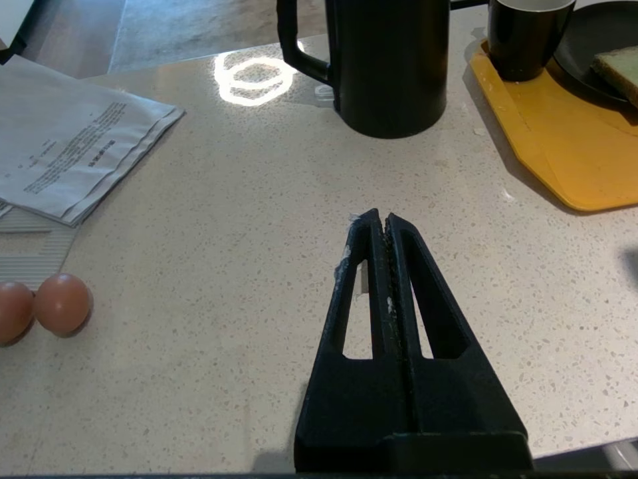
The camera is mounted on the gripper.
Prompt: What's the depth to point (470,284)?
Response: About 392mm.

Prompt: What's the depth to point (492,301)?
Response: About 380mm.

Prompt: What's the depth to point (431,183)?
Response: About 470mm.

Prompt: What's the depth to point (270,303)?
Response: About 420mm.

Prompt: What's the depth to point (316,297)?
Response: About 414mm.

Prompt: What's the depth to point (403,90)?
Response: About 468mm.

